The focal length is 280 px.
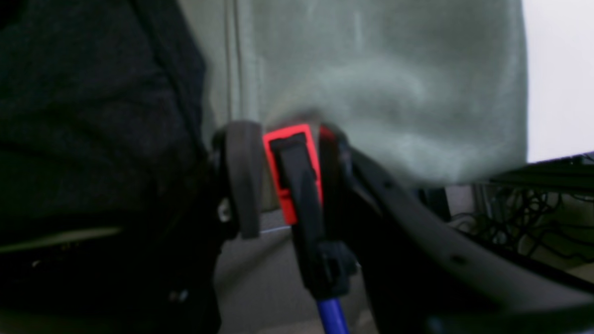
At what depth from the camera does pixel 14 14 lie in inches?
6.09

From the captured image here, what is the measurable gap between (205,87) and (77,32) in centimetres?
8.2

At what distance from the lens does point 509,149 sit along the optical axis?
169 millimetres

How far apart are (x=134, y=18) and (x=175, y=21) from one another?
0.024m

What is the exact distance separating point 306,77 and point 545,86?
152 millimetres

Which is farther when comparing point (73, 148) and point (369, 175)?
point (73, 148)

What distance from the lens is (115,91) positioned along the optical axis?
0.156 meters

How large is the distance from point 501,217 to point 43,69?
112.6cm

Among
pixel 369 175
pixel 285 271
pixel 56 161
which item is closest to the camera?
pixel 369 175

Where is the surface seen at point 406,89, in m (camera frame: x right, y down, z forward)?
(0.065, -0.046, 0.166)

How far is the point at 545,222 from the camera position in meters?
0.822

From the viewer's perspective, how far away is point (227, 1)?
0.163 m

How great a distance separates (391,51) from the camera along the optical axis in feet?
0.548

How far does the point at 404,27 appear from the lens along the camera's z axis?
167 millimetres

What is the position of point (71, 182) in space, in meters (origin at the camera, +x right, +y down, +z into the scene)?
(-0.129, 0.009, 0.153)

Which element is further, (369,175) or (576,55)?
(576,55)

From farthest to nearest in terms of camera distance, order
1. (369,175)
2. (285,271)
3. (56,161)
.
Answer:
(285,271) > (56,161) > (369,175)

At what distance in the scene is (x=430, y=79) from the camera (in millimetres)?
166

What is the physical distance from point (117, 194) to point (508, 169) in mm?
235

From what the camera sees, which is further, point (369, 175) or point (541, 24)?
point (541, 24)

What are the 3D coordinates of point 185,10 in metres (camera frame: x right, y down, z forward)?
(-0.067, -0.094, 0.163)

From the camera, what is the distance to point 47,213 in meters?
0.152

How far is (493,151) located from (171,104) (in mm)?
193
